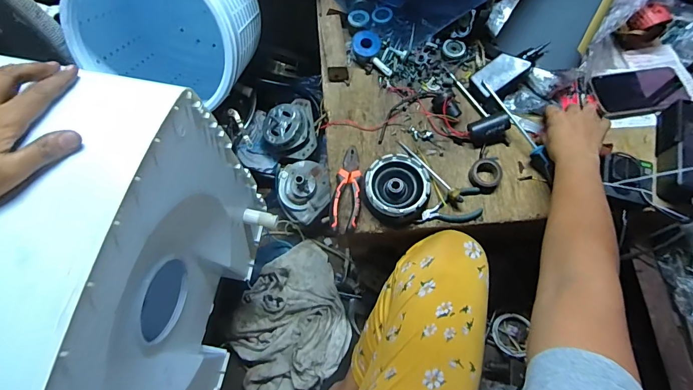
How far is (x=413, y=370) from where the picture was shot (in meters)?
0.536

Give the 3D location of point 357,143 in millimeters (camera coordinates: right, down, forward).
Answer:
(19, -91, 668)

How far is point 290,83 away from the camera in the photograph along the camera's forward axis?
1044 mm

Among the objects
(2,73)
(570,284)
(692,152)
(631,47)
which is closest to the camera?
(2,73)

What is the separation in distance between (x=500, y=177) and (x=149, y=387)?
1.882 feet

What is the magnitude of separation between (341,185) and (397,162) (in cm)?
9.9

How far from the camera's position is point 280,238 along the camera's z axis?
0.929 m

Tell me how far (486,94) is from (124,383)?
2.140 ft

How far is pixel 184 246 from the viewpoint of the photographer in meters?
0.466

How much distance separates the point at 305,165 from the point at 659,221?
26.90 inches

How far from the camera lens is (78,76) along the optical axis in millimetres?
356

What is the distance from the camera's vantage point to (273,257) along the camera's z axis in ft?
2.973

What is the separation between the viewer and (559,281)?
387mm

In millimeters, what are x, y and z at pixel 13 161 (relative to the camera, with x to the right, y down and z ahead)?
(-250, -25, 286)

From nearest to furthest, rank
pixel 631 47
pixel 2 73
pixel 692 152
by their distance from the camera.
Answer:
pixel 2 73, pixel 692 152, pixel 631 47

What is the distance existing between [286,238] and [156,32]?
57.7cm

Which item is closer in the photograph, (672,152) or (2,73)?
(2,73)

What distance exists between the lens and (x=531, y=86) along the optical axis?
0.679m

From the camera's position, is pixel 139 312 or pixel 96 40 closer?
pixel 139 312

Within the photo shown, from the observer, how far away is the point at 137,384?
1.283ft

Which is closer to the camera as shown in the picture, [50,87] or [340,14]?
[50,87]

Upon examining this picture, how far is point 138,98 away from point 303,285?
607mm

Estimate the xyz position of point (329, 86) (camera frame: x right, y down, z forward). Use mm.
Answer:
(-32, -202, 713)
